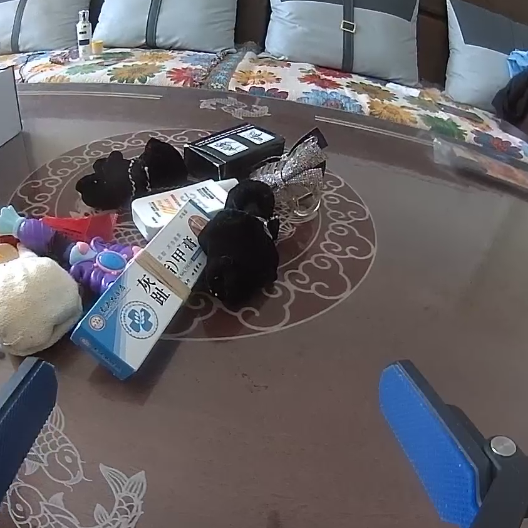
To pick up the toothpaste box at column 126, row 322, how wide is it across? Answer in a sentence. The real width of the toothpaste box at column 126, row 322 is roughly 4.1 centimetres.
Who's closer to the camera, the toothpaste box at column 126, row 322 or the white bottle at column 151, row 212? Answer in a sentence. Between the white bottle at column 151, row 212 and the toothpaste box at column 126, row 322, the nearer to the camera turns out to be the toothpaste box.
